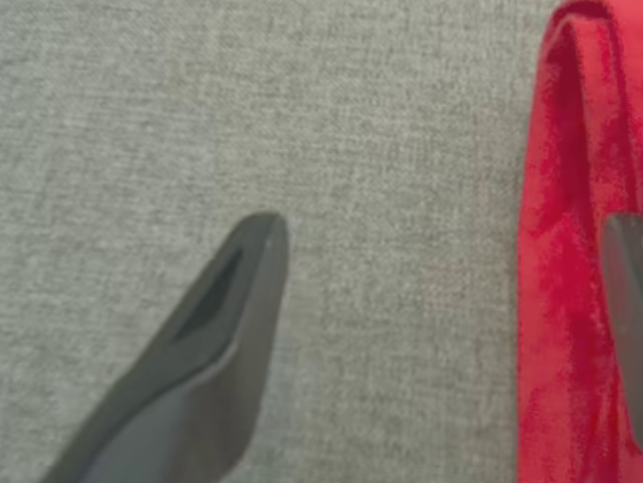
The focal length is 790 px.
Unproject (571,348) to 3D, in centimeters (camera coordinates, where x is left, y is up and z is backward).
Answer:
(-3.7, -1.6, -11.3)

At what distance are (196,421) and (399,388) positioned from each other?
0.05m

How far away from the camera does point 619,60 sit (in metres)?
0.12

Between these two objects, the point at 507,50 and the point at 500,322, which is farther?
the point at 507,50

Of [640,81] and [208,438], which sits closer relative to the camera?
[208,438]

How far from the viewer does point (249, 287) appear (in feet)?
0.30

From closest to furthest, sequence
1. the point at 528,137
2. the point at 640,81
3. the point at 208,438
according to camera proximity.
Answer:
the point at 208,438 → the point at 640,81 → the point at 528,137

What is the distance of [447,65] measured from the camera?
146mm

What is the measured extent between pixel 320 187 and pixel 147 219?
0.03m

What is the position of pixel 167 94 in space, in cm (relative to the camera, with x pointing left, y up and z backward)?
(2.8, 2.8, -14.7)

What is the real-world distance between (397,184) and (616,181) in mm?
38

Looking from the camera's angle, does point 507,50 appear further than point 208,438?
Yes

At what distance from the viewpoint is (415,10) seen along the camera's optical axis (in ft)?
0.50

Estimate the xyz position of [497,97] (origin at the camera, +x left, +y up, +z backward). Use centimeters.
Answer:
(-3.3, 2.7, -14.1)

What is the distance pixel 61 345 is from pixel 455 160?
0.231ft

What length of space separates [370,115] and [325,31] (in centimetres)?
2.3

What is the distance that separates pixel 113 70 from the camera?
0.15 m

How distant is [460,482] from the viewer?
0.368 ft

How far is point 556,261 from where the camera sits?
0.385 ft

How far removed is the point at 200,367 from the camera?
0.08 meters

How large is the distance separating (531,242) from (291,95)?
53 mm

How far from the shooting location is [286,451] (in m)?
0.12

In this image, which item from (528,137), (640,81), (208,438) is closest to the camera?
(208,438)
